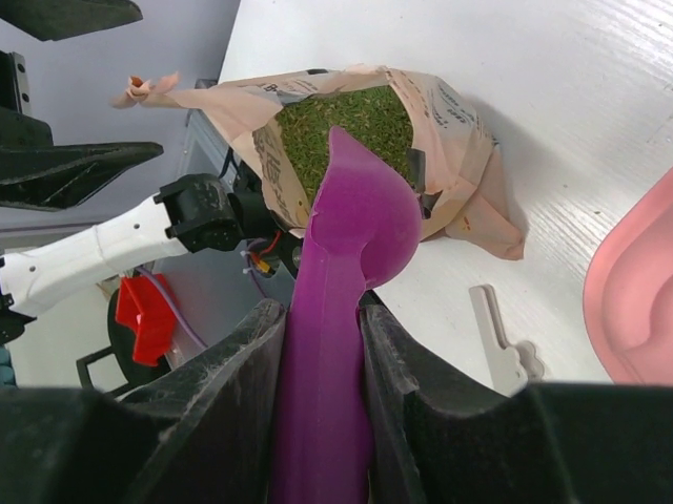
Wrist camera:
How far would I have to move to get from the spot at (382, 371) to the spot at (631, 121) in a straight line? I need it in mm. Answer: 309 mm
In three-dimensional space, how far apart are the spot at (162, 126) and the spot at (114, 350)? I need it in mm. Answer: 947 mm
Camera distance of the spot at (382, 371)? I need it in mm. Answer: 88 mm
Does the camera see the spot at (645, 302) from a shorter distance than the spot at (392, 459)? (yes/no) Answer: no
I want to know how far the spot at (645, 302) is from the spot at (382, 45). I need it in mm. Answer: 345 mm
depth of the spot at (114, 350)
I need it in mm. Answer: 1438 mm
